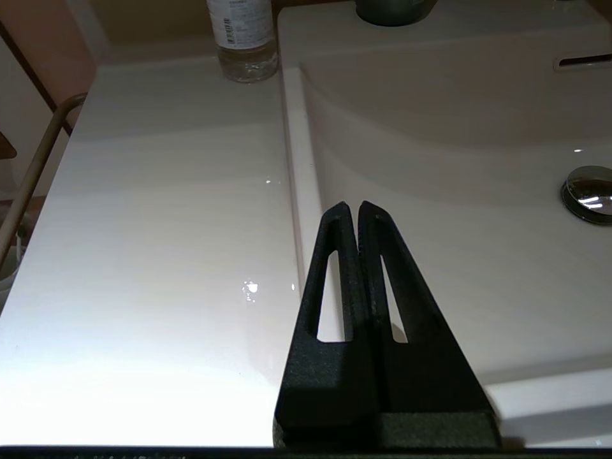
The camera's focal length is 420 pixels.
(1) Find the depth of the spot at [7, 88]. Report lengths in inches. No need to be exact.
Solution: The depth is 20 inches.
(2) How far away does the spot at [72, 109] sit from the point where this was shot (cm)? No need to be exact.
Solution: 51 centimetres, roughly.
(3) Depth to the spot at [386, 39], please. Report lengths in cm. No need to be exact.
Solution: It's 41 centimetres away.
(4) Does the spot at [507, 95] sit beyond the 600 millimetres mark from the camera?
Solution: Nope.
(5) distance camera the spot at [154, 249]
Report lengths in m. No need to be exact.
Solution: About 0.33 metres from the camera.
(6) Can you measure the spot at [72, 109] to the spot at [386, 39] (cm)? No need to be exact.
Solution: It's about 38 centimetres.
